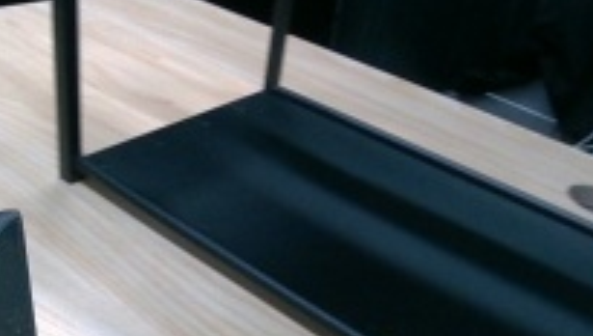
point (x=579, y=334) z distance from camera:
31.9 cm.
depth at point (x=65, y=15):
29.4 cm.
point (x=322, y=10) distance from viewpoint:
146.8 cm.
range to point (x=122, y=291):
29.2 cm.
